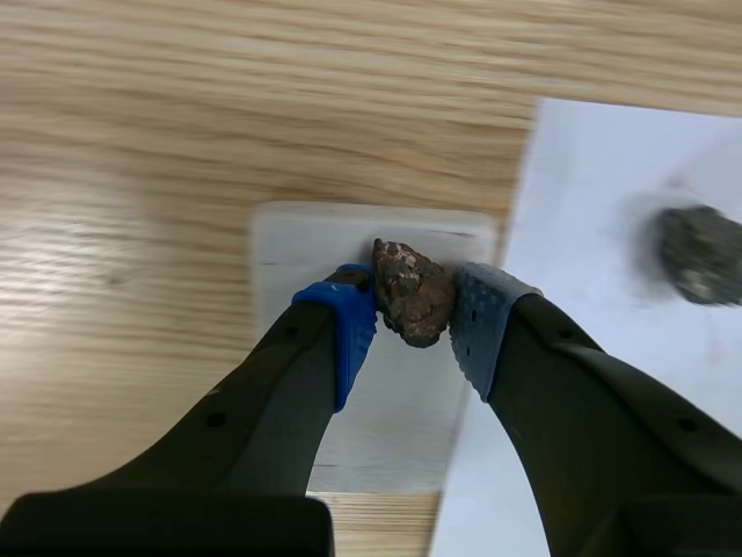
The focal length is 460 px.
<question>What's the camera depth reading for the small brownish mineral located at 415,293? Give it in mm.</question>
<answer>That's 126 mm.</answer>
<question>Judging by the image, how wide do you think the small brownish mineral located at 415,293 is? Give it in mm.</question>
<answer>About 23 mm.</answer>
